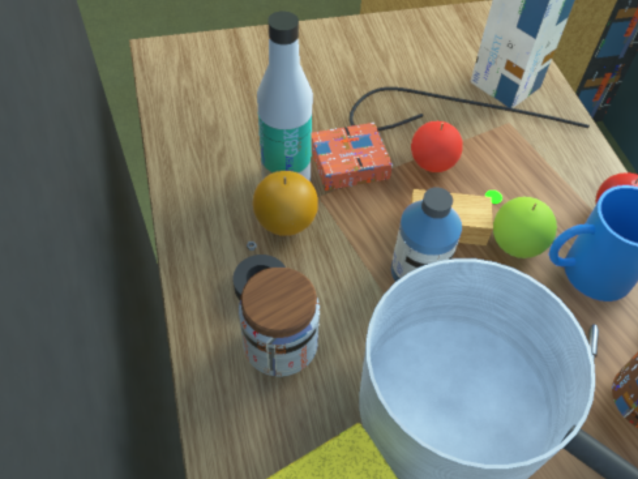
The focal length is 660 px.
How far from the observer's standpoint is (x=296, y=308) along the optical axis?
611mm

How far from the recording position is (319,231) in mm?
784

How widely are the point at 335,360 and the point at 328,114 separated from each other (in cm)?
36.8

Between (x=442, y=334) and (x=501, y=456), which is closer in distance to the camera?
(x=501, y=456)

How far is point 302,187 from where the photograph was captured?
0.74 metres

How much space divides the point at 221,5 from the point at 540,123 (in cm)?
182.8

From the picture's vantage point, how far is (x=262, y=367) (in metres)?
0.66

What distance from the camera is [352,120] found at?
89.0 cm

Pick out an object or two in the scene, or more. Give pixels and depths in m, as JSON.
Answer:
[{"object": "bottle", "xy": [285, 102], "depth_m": 0.695}, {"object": "jar", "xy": [279, 321], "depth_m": 0.602}, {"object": "box", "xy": [527, 18], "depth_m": 0.817}]

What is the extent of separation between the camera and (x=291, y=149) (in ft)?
2.45

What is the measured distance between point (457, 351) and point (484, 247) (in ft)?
0.49

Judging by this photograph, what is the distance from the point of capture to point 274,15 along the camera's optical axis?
25.57 inches

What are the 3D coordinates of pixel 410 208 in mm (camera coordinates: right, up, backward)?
(95, 33, -682)

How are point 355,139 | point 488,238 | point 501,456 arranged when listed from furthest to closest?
point 355,139, point 488,238, point 501,456

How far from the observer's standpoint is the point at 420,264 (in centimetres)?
68.9

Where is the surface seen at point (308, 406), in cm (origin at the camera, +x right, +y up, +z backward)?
(-1.0, -16.7, -65.5)

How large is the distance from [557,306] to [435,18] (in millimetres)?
598

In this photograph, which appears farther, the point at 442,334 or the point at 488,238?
the point at 488,238
